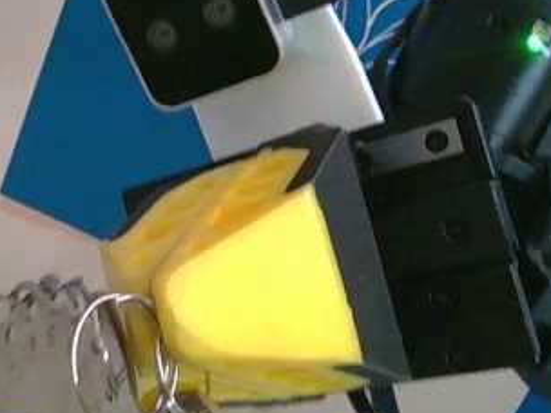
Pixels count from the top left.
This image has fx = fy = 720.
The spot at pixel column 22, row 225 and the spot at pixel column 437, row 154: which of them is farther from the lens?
The spot at pixel column 22, row 225
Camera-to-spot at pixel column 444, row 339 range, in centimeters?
About 18.0cm
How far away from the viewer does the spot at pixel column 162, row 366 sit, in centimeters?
About 12.0cm
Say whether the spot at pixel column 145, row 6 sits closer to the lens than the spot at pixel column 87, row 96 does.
Yes
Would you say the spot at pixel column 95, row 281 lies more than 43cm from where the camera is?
Yes
